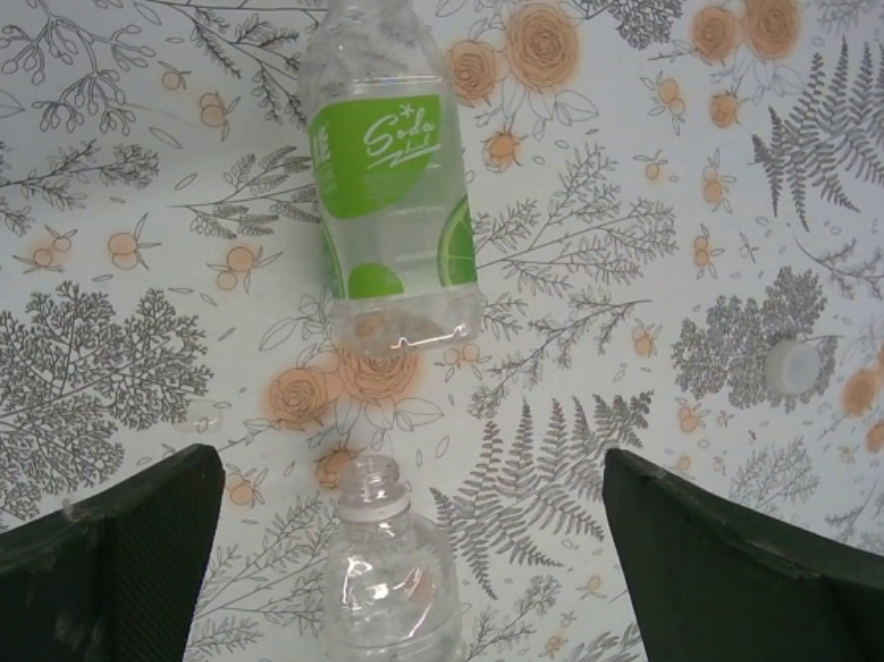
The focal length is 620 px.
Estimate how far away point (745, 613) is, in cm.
8.2
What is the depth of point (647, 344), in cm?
34.8
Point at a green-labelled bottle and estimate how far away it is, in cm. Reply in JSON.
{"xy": [387, 175], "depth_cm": 22.9}
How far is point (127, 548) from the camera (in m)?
0.103
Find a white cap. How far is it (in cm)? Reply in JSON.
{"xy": [791, 368], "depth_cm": 36.6}
